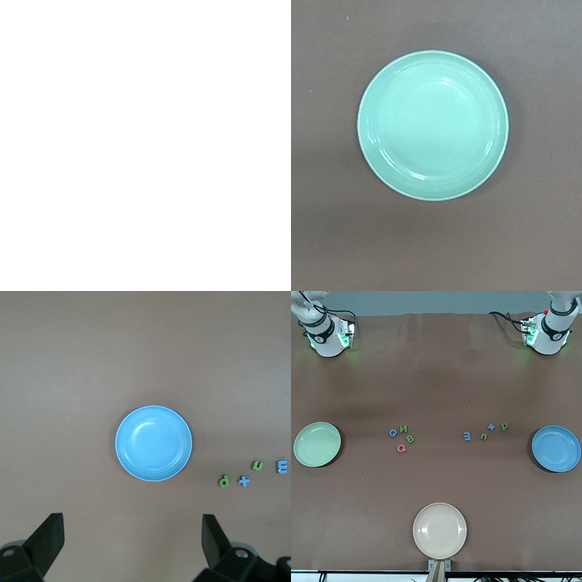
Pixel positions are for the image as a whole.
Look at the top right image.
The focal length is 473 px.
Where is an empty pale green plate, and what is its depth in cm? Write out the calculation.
Position in the image: (433, 127)
Edges: (379, 72), (487, 179)
Span in the image = √((487 − 379)² + (179 − 72)²) = 152 px
Physical span ≈ 20.0 cm
Distance = focal length × physical span ÷ span in the image = 473 × 20.0 ÷ 152 = 62.2 cm
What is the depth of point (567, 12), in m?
0.613
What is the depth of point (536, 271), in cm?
67.3
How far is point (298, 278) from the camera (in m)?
0.688
